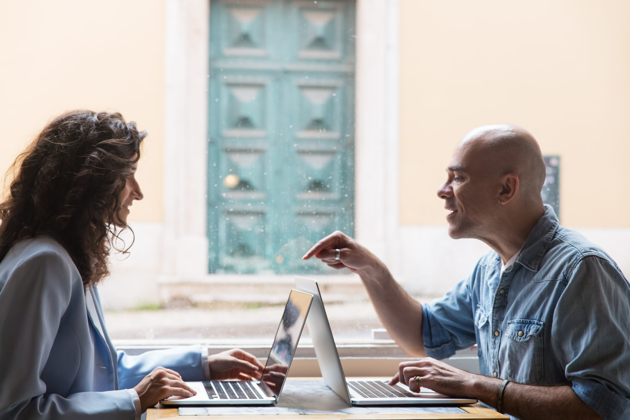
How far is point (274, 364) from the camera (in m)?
2.84
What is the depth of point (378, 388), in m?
2.80
